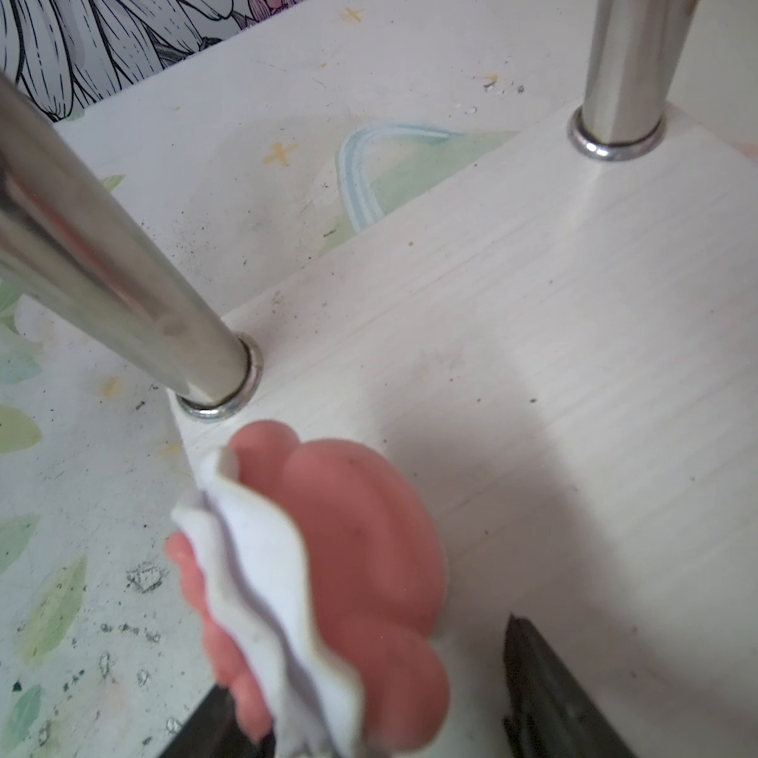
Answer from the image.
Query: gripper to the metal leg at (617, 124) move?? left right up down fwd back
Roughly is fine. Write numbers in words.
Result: seventy-six millimetres to the right; one hundred one millimetres up; one hundred one millimetres forward
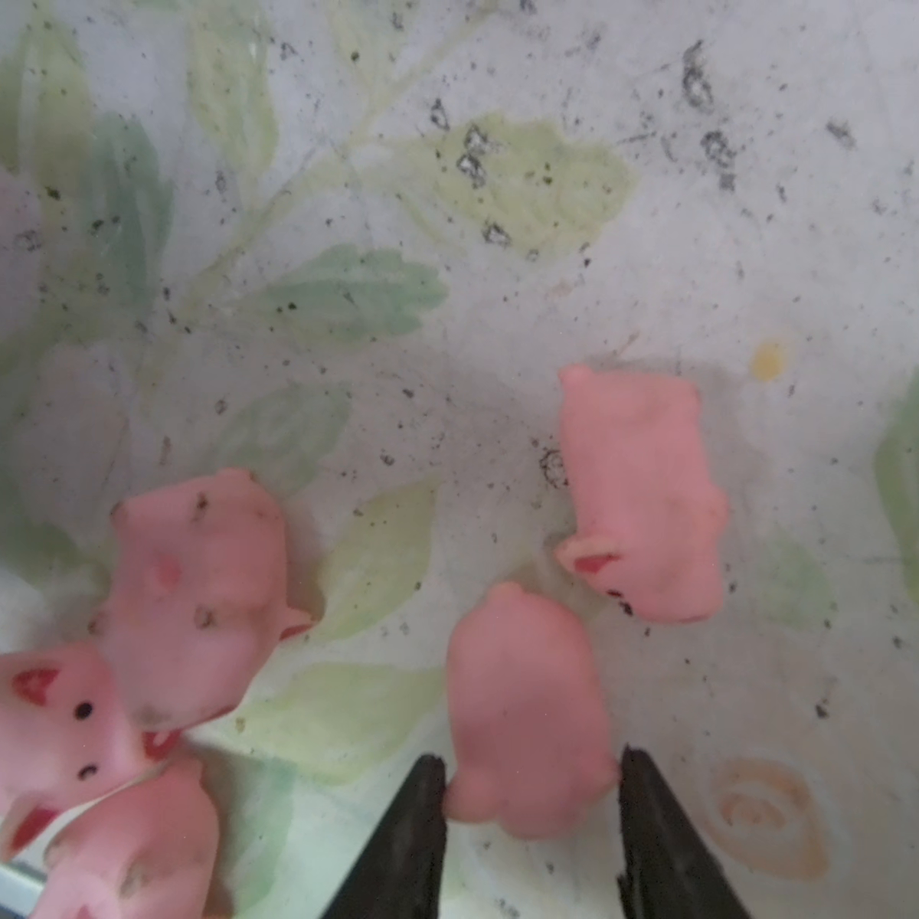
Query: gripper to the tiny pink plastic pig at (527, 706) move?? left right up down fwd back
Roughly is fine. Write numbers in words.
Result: zero millimetres to the right; eleven millimetres up; six millimetres forward
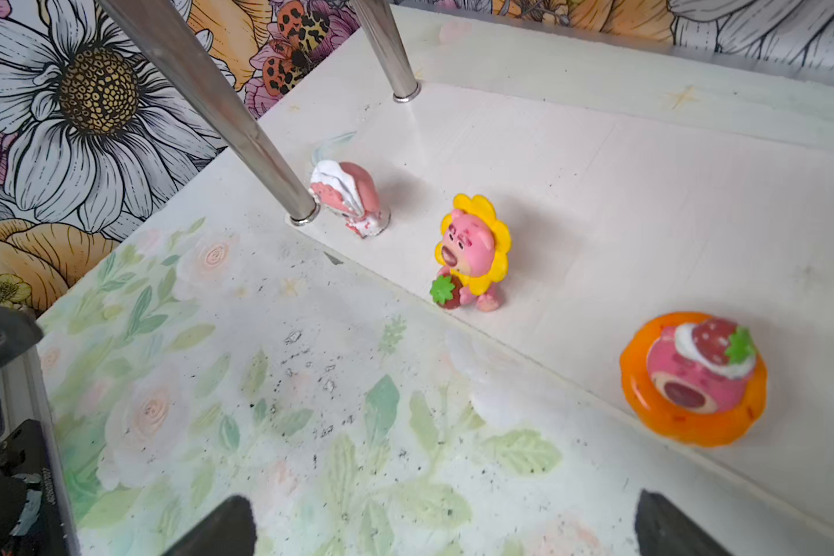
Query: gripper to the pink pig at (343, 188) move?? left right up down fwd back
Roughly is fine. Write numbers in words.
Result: sixty-six millimetres to the left; twenty-six millimetres up; two hundred fifteen millimetres forward
